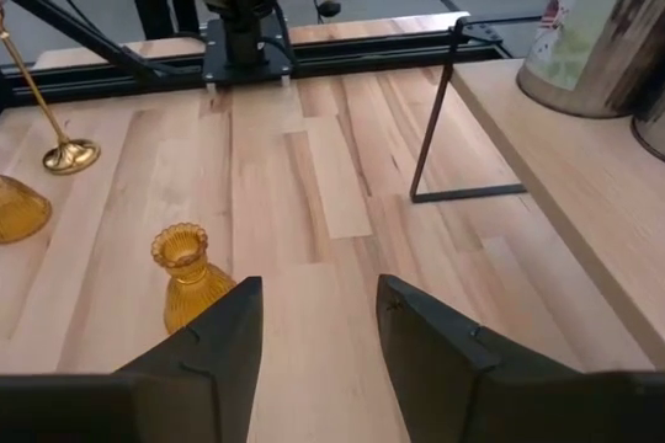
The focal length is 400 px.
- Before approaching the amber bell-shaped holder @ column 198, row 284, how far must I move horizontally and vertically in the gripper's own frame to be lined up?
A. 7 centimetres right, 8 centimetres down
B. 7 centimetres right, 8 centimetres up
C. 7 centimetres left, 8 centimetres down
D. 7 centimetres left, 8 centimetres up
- C
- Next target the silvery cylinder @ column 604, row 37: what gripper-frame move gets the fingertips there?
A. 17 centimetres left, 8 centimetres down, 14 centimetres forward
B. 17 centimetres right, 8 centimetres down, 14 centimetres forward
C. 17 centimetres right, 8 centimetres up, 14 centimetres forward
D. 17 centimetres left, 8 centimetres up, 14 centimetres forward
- C
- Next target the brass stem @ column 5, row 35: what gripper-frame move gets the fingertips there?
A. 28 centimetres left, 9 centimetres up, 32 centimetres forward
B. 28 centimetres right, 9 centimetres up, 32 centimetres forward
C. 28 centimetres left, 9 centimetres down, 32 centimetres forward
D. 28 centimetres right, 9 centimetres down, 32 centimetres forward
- A
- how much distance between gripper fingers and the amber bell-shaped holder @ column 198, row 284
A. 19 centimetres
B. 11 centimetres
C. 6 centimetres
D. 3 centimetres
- A
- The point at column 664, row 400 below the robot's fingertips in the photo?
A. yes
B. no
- A
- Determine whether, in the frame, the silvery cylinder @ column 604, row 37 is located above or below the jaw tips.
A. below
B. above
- B
